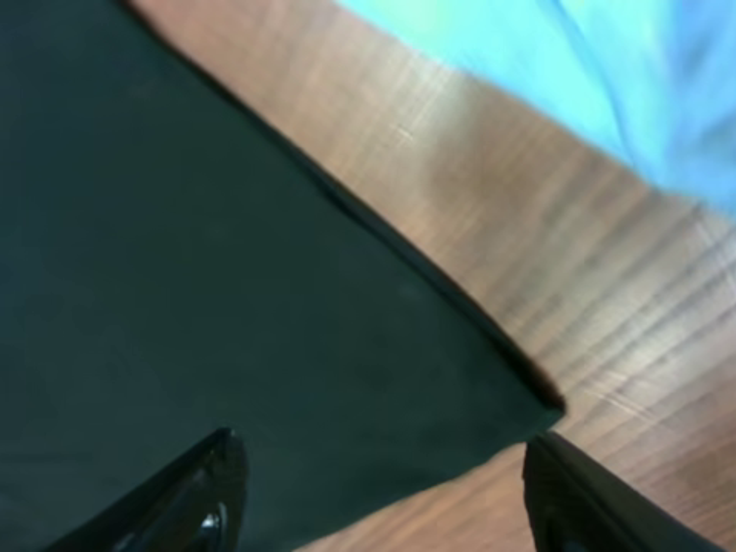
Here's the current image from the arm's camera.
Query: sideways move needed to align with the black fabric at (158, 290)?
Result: left 103 millimeters
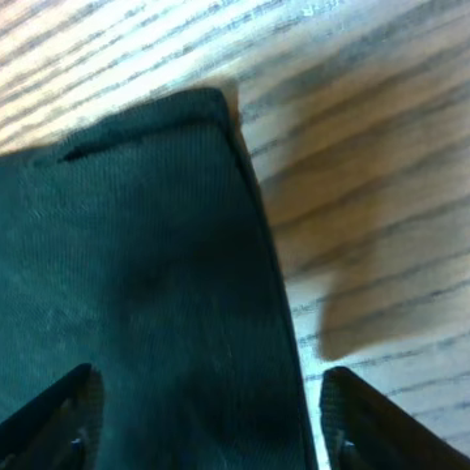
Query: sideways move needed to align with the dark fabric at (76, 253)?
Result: left 34 millimeters
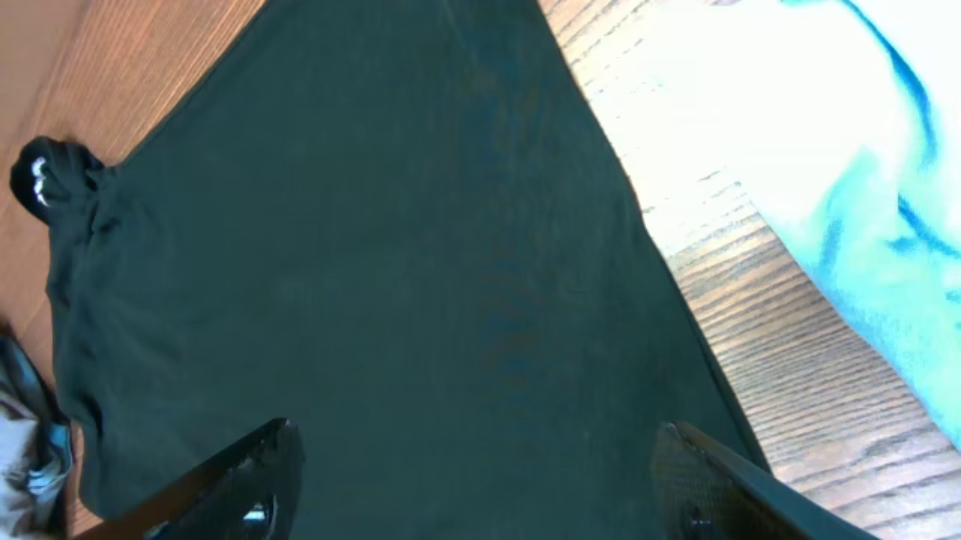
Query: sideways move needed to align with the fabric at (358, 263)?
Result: left 80 millimeters
